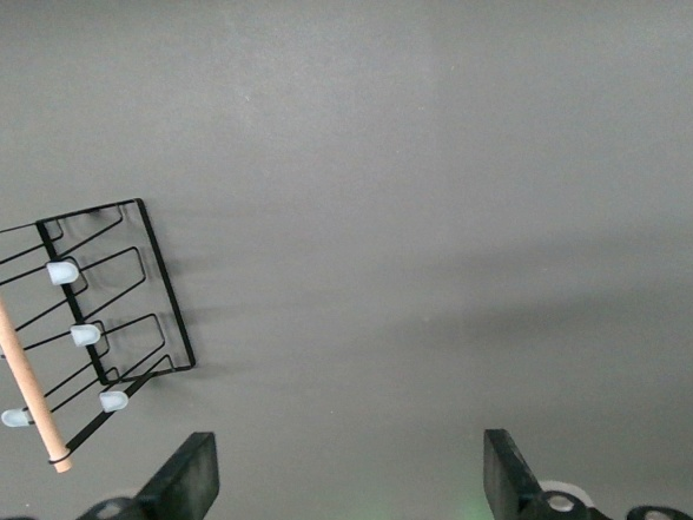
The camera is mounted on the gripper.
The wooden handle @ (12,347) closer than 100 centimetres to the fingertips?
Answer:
yes
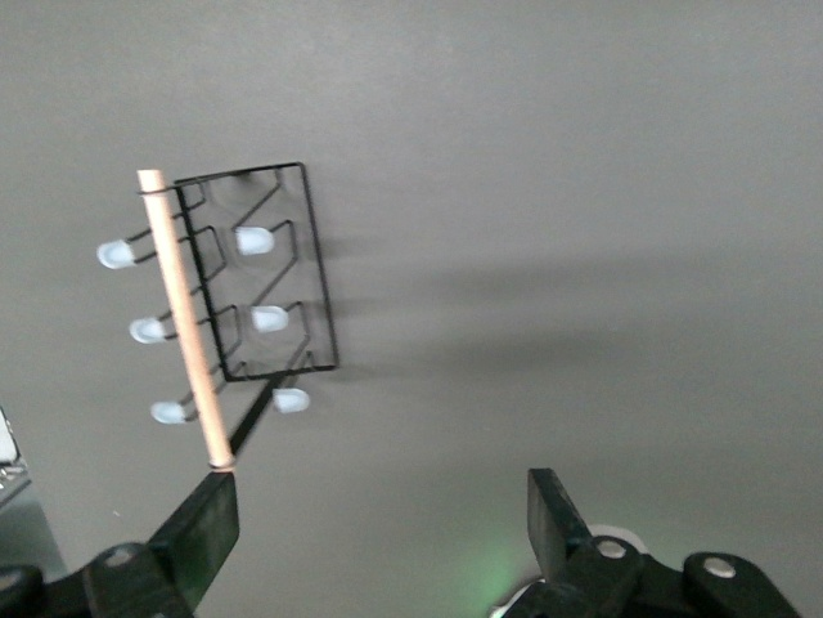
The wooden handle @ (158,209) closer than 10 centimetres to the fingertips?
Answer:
no
